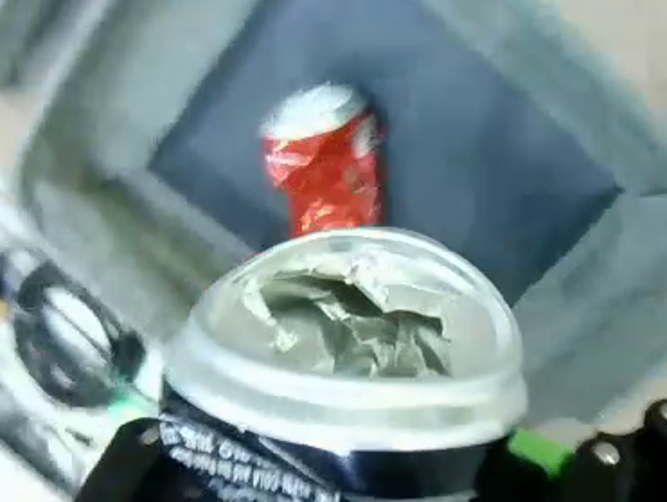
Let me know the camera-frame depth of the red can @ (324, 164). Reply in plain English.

I'd estimate 287 mm.

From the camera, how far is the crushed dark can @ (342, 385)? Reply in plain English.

It's 98 mm away.

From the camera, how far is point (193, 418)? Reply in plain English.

That's 105 mm.

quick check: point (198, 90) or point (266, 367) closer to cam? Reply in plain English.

Point (266, 367) is nearer the lens.

